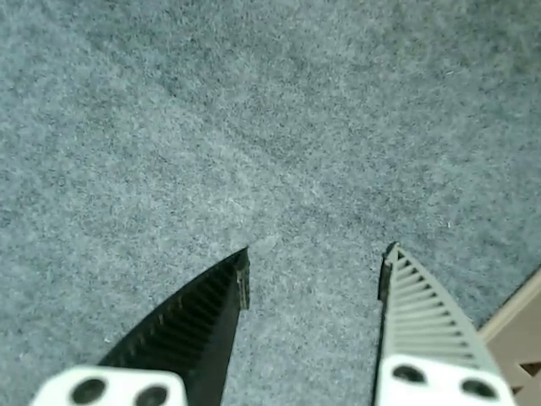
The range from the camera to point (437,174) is 7 inches.
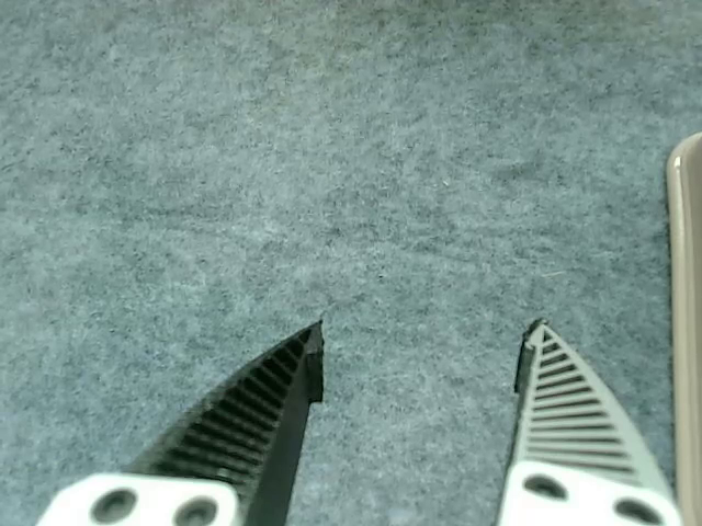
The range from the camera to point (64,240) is 8 inches.
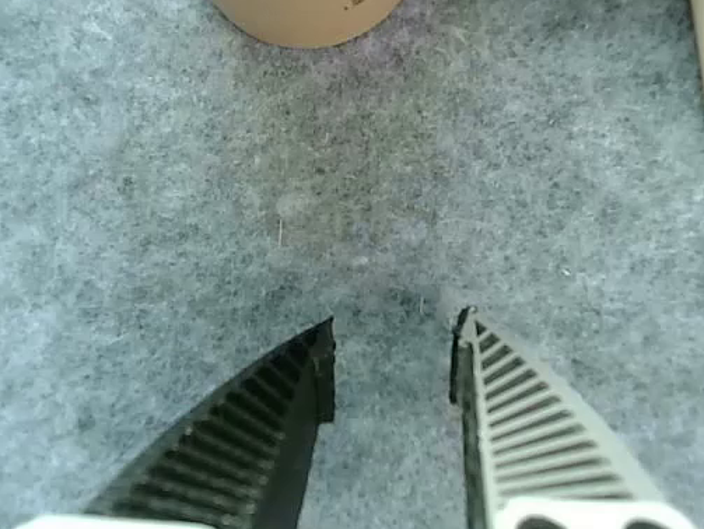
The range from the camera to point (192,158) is 6 inches.
